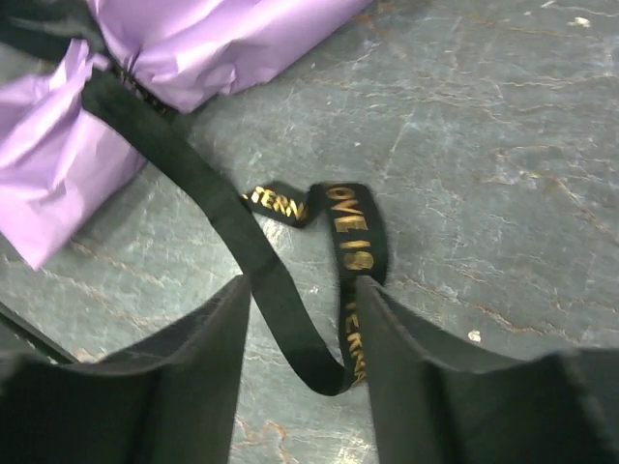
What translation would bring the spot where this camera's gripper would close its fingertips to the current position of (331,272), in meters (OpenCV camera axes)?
(0.017, 0.004, 0.086)

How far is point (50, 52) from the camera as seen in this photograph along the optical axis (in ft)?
0.899

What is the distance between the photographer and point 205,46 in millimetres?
201

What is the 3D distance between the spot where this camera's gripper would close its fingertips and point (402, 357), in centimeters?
7.3

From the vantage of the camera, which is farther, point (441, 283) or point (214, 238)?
point (214, 238)

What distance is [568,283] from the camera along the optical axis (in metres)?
0.215

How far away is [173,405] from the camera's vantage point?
0.065m

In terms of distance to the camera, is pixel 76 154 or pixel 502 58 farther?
pixel 502 58

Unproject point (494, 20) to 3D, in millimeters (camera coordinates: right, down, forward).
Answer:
(119, -136, 239)

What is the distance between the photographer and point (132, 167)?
24.1 cm

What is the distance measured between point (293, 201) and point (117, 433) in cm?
19.5

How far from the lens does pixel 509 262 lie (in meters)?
0.221

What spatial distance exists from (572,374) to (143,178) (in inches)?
10.65

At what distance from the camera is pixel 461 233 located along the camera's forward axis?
0.227m

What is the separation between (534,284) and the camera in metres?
0.217

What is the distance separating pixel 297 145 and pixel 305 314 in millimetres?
109

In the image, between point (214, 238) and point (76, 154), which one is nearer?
point (76, 154)

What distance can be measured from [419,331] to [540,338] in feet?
0.545

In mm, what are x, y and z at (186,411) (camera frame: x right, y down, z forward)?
(-23, 34, 71)

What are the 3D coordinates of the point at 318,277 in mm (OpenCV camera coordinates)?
(7, 28, 236)

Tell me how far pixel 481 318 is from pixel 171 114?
0.776 feet

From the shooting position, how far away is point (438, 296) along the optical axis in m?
0.224

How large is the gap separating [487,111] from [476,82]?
0.067ft

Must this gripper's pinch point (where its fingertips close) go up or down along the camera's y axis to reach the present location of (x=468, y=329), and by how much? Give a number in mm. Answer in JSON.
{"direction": "down", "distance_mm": 35}

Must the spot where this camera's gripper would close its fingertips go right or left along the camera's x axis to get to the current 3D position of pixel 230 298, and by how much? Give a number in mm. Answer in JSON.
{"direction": "left", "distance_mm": 22}
